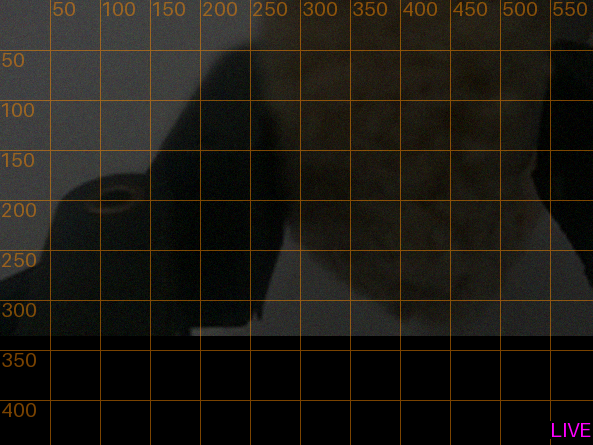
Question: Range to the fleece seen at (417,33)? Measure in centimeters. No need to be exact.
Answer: About 8 cm.

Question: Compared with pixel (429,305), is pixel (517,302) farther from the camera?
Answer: Yes.

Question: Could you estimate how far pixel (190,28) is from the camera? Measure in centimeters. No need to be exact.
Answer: About 23 cm.

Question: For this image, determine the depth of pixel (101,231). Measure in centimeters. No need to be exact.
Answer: About 7 cm.

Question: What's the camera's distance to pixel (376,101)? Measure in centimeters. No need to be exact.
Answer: About 8 cm.

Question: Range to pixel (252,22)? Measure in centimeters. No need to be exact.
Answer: About 22 cm.

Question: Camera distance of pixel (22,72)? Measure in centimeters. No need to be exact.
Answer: About 25 cm.

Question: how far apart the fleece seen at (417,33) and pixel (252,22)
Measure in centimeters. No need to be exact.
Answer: About 16 cm.

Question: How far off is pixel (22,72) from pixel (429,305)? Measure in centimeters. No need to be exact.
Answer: About 21 cm.

